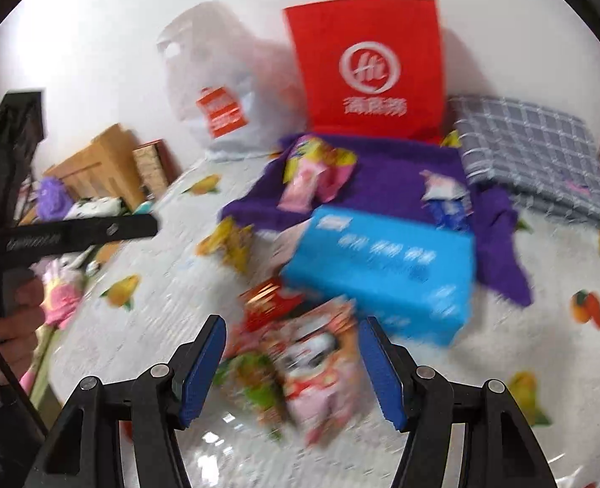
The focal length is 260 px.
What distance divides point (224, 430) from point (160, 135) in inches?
33.13

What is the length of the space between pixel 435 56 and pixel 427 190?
0.653ft

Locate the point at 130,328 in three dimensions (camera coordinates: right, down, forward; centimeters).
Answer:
(-20.8, 10.3, 25.6)

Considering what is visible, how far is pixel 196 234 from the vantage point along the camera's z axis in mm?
353

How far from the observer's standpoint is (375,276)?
186 millimetres

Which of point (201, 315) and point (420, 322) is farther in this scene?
point (201, 315)

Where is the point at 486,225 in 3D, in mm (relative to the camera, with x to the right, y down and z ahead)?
(228, -25, 256)

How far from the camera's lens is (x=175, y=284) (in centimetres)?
29.6

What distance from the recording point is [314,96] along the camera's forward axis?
1.226 feet

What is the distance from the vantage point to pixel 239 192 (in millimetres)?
403

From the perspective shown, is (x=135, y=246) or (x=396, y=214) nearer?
(x=396, y=214)

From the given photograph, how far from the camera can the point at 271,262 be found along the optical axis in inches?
9.78

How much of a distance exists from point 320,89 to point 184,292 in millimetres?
356

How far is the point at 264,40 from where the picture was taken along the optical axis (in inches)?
16.22

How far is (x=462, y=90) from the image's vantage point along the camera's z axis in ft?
1.155

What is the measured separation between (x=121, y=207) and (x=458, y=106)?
1.207m

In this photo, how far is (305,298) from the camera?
21.7 centimetres

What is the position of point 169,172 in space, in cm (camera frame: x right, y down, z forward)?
(-45.2, -25.4, 79.5)

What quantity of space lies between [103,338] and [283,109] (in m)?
0.451

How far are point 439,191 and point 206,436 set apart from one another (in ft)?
1.189

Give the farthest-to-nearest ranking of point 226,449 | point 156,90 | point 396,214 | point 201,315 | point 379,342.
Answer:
point 156,90, point 396,214, point 201,315, point 226,449, point 379,342

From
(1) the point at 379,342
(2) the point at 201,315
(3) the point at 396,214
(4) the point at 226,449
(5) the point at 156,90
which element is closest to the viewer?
(1) the point at 379,342

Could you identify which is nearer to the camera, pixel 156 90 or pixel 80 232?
pixel 80 232
